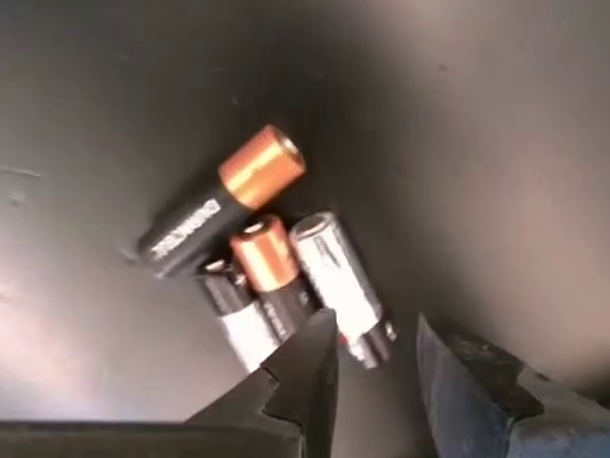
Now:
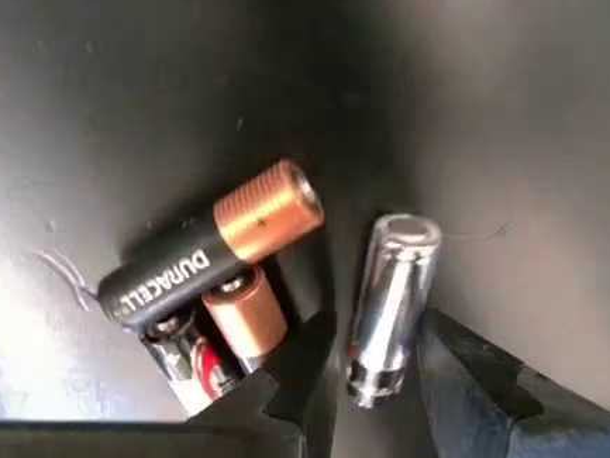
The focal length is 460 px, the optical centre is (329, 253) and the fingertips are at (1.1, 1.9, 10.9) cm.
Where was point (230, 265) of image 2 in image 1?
[238, 210]
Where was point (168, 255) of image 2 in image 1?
[187, 208]
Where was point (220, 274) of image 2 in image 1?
[234, 218]
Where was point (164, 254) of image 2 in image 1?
[184, 208]
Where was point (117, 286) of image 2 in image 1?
[150, 239]
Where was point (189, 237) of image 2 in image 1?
[202, 191]
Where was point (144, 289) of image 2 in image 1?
[170, 237]
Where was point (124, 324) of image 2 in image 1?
[158, 270]
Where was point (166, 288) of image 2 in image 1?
[188, 233]
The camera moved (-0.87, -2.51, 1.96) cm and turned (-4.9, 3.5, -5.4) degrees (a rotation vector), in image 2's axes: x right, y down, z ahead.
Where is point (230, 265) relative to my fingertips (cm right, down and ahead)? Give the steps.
Match in image 1: (238, 210)
Lens distortion: small
Without the rotation = (238, 210) rotated by (4.9, -3.5, 5.4) degrees = (214, 159)
Parallax in y = 159 − 265 = -106 px
Pixels from centre = 159 − 253 = -94 px
Depth = (focal length × move down − pixels from centre × move ahead) / parallax = (460 × (-2.51) − (-94) × 1.96) / (-106) = (-1154.6 − (-184.24)) / (-106) = -970.36 / (-106) = 9.2 cm
Right of the camera = (x − centre x) × depth / focal length = (230 − 329) × 9.2 / 460 = -2.0 cm
Down from the camera = (y − centre y) × depth / focal length = (265 − 253) × 9.2 / 460 = 0.2 cm
From the fingertips = (right, down, depth) − fingertips = (-2.0, 0.2, 9.2) − (1.1, 1.9, 10.9) = (-3.1, -1.7, -1.7) cm
Between the fingers? no
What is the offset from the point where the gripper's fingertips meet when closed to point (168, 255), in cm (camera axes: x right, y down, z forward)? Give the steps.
Match in image 1: (187, 208)
Lens distortion: small
Without the rotation = (187, 208) rotated by (4.9, -3.5, 5.4) degrees = (160, 151)
Parallax in y = 151 − 255 = -104 px
Pixels from centre = 151 − 253 = -102 px
Depth = (focal length × move down − pixels from centre × move ahead) / parallax = (460 × (-2.51) − (-102) × 1.96) / (-104) = (-1154.6 − (-199.92)) / (-104) = -954.68 / (-104) = 9.2 cm
Right of the camera = (x − centre x) × depth / focal length = (168 − 329) × 9.2 / 460 = -3.2 cm
Down from the camera = (y − centre y) × depth / focal length = (255 − 253) × 9.2 / 460 = 0.0 cm
From the fingertips = (right, down, depth) − fingertips = (-3.2, 0.0, 9.2) − (1.1, 1.9, 10.9) = (-4.3, -1.9, -1.7) cm
Between the fingers? no
